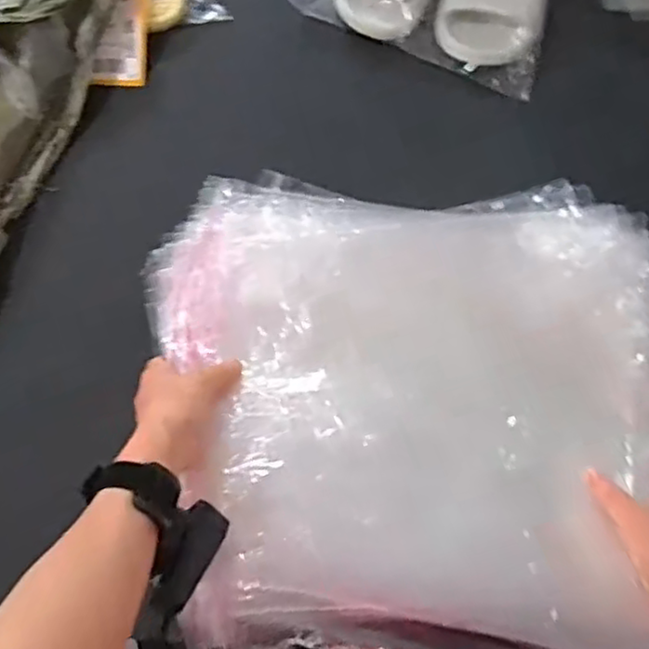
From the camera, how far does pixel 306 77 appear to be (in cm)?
73.4

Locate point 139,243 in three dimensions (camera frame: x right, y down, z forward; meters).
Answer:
(-0.196, -0.087, 0.692)

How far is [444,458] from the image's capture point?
573mm

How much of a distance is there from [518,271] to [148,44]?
0.454 m

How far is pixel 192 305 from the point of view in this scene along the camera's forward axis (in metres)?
0.569

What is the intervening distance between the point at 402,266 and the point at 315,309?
8.3 cm

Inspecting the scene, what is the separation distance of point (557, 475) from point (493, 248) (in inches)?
7.35

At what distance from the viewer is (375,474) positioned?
21.96 inches

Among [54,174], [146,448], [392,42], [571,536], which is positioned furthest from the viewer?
[392,42]

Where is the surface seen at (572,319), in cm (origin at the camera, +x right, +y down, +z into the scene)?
(20.1, -0.7, 58.2)

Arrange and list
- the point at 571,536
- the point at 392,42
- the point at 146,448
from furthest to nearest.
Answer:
1. the point at 392,42
2. the point at 571,536
3. the point at 146,448

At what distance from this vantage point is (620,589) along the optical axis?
1.802 feet

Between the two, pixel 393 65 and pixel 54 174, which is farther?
pixel 393 65

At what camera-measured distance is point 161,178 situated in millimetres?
708

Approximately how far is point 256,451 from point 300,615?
116mm

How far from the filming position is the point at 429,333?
58.4 centimetres

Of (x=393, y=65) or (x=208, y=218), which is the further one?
(x=393, y=65)

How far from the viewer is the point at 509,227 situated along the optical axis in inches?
23.28

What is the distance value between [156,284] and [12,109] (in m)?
0.229

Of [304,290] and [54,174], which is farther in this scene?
[54,174]

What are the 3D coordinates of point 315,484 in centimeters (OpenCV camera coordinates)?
(-0.9, 12.1, 54.3)

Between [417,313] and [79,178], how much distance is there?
1.198 feet

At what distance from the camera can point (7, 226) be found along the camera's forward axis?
0.625 m
